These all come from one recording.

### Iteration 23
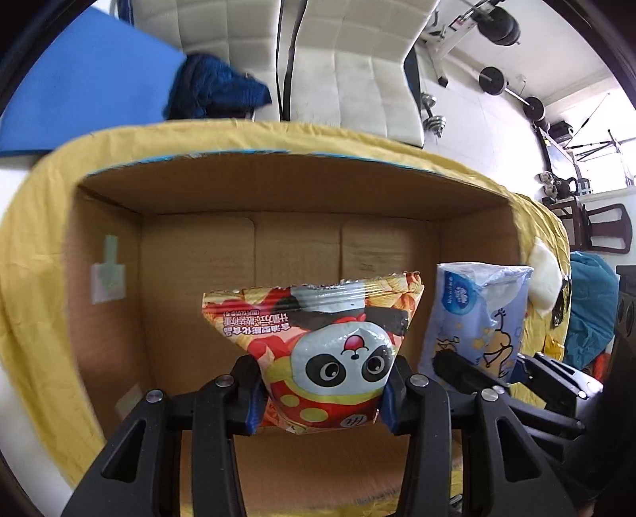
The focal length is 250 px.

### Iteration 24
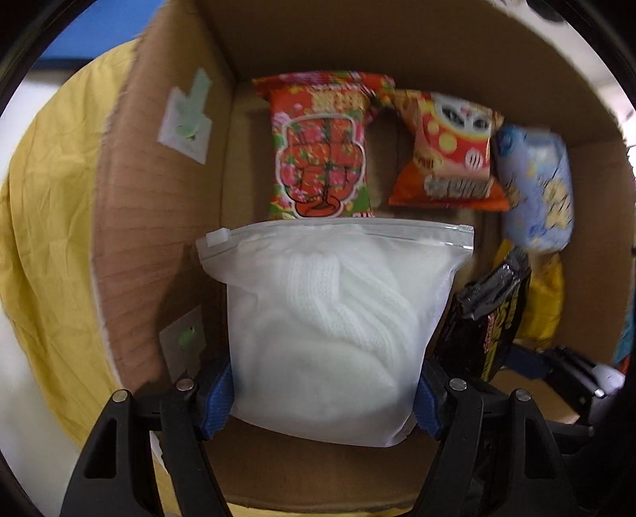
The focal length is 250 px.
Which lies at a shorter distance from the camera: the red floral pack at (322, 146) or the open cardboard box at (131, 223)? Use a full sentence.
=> Depth-wise, of the red floral pack at (322, 146) and the open cardboard box at (131, 223), the nearer is the open cardboard box.
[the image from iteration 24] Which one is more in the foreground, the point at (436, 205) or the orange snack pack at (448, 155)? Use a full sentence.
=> Between the point at (436, 205) and the orange snack pack at (448, 155), the one closer to the camera is the orange snack pack at (448, 155).
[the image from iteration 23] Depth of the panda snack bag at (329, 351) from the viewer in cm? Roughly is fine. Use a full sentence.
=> The camera is separated from the panda snack bag at (329, 351) by 8 cm.
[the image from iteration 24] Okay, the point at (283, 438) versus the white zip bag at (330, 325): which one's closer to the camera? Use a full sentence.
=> Looking at the point at (283, 438) and the white zip bag at (330, 325), the camera sits closer to the white zip bag at (330, 325).
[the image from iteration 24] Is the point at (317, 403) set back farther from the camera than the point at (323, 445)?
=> no
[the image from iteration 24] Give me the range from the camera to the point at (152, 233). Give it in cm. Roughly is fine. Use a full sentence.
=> The range from the camera to the point at (152, 233) is 8 cm.
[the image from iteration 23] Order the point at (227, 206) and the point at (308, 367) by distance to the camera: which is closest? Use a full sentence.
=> Depth-wise, of the point at (227, 206) and the point at (308, 367), the nearer is the point at (308, 367).
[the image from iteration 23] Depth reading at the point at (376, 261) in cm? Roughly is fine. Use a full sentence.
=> In camera coordinates, the point at (376, 261) has a depth of 22 cm.
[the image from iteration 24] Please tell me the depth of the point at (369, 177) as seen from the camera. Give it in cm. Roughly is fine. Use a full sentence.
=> The distance between the lens and the point at (369, 177) is 14 cm.
